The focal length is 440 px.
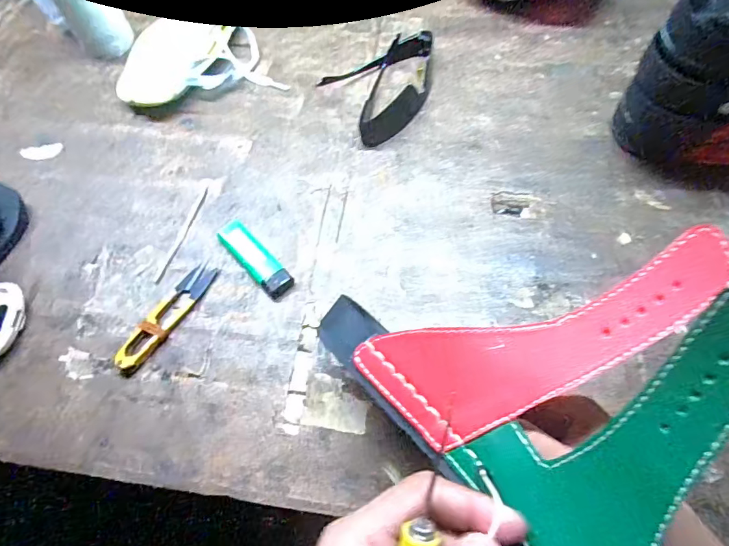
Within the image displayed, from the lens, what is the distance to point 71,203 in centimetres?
41.4

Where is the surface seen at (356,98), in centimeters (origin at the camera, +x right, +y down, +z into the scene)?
(-0.8, -17.7, 45.2)

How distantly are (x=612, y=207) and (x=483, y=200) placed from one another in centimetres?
11.0

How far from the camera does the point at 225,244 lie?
0.380 m

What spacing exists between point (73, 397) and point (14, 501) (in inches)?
14.44

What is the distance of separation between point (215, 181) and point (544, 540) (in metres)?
0.373

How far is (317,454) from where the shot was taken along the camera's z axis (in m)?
0.305

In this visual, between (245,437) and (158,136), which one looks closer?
(245,437)

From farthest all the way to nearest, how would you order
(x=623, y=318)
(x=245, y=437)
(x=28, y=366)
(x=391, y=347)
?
(x=28, y=366)
(x=245, y=437)
(x=391, y=347)
(x=623, y=318)

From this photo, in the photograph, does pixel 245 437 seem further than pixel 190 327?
No

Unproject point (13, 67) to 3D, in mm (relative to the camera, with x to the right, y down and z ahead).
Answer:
(-379, -223, 495)

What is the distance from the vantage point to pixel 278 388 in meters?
0.328

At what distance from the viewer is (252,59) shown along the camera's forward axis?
1.573ft

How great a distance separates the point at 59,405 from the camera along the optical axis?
33.2cm

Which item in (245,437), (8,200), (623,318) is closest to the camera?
(623,318)

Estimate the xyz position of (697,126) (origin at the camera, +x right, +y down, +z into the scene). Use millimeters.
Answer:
(263, -116, 340)

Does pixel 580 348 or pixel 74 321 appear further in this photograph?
pixel 74 321

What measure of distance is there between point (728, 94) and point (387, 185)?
266 mm

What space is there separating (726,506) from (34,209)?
580 millimetres

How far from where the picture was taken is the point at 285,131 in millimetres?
436

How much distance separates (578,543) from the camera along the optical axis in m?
0.178

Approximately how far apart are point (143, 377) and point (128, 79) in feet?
1.006

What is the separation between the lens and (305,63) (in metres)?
0.477
